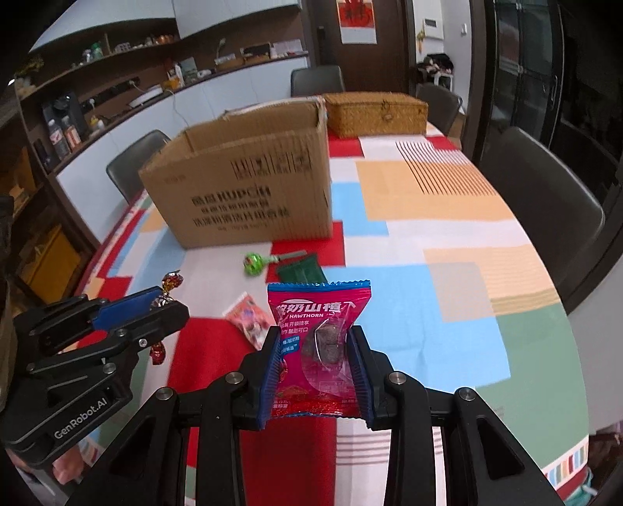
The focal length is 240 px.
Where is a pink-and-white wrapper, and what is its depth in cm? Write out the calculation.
Location: (249, 321)
Edges: (241, 331), (263, 309)
Size in pixels = √((263 - 241)² + (331 - 309)²) = 31 px
Actual size ≈ 3.2 cm
Depth = focal length · actual size / size in pixels = 240 · 3.2 / 31 = 24.8 cm
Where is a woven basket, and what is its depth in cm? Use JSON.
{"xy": [376, 113], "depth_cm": 48.1}
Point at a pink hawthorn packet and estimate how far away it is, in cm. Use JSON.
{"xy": [320, 343], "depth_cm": 10.9}
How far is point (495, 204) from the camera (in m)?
0.325
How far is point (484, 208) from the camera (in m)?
0.322
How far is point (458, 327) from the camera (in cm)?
21.6
